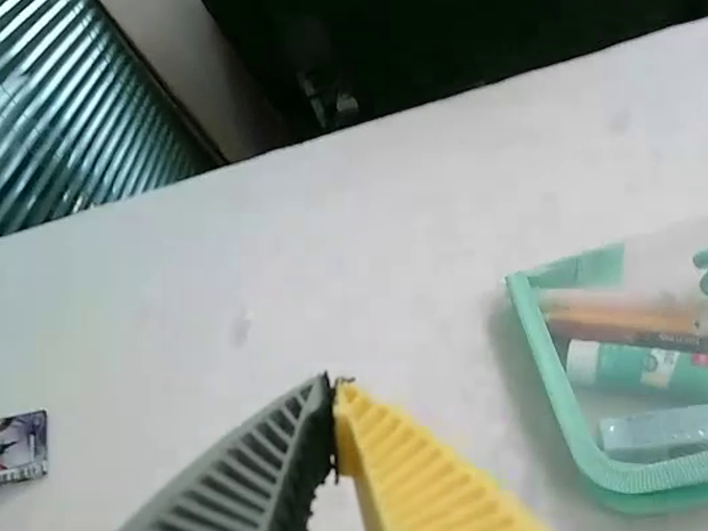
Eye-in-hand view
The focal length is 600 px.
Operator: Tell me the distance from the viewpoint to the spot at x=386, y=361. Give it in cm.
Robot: 33.4 cm
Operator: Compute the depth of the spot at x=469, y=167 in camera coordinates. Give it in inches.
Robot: 17.0 in
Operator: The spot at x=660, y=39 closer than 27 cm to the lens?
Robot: no
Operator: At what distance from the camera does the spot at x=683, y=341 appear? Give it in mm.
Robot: 273 mm
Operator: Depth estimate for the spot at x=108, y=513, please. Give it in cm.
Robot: 33.1 cm
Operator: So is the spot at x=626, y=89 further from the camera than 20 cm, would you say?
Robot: yes
